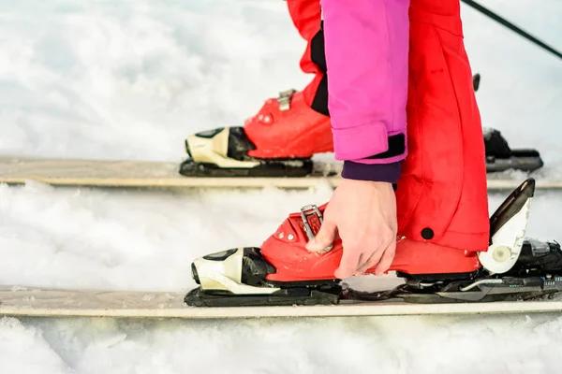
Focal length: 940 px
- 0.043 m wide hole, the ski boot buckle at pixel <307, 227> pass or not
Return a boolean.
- True
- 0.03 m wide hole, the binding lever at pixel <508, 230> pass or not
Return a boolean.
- False
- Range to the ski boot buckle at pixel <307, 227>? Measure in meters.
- About 1.236 m
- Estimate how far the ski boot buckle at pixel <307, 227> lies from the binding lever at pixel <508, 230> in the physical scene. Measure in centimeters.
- About 25.7 cm
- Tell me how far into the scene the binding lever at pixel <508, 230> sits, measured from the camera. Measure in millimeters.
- About 1192 mm
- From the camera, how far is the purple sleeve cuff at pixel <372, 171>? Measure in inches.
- About 40.8 in
